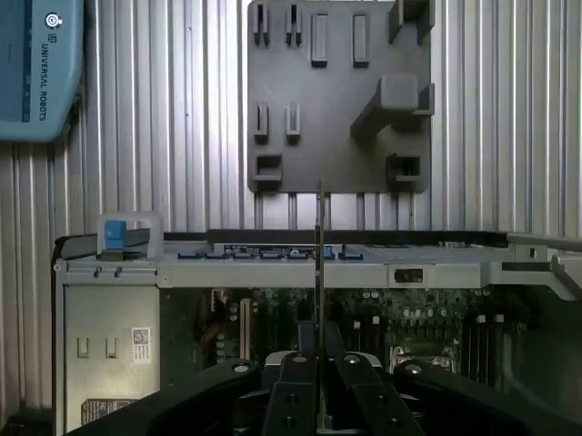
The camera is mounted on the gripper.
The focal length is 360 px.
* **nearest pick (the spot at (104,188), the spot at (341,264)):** the spot at (341,264)
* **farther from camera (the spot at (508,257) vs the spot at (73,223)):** the spot at (73,223)
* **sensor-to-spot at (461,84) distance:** 0.415 meters
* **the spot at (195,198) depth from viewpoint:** 0.412 meters
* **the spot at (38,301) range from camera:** 0.410 meters
